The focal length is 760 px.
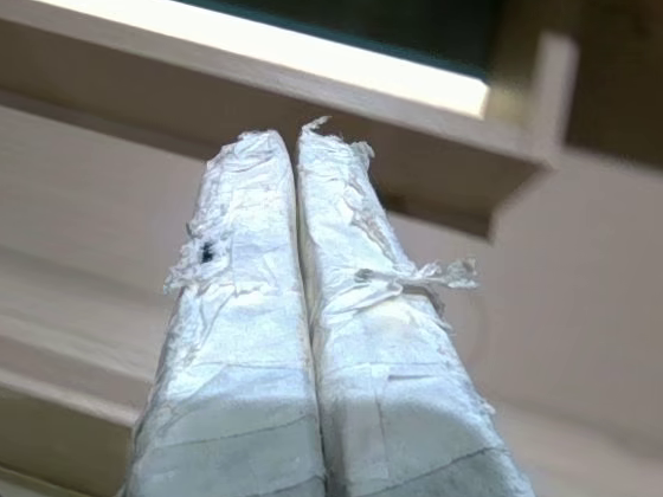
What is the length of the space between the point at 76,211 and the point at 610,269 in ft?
1.193

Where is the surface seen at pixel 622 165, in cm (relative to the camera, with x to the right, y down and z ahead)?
(20.1, -5.9, 56.3)

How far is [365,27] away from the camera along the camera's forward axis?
0.580m

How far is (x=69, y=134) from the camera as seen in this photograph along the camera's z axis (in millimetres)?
514

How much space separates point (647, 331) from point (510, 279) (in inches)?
3.65

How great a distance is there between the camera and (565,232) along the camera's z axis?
54.7 centimetres

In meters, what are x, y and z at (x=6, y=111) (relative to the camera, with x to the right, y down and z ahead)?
(-0.230, -0.097, 0.511)

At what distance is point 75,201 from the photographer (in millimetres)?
506

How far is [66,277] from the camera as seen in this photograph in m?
0.495

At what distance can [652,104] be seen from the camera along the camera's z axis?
576 mm

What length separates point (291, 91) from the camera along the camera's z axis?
16.83 inches

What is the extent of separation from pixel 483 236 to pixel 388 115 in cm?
14.3

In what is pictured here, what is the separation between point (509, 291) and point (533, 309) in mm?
19

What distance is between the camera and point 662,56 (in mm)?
586

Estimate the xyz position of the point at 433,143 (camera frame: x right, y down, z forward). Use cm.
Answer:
(5.7, -6.1, 44.8)

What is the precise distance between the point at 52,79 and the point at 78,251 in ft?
0.381

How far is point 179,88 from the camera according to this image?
448 millimetres
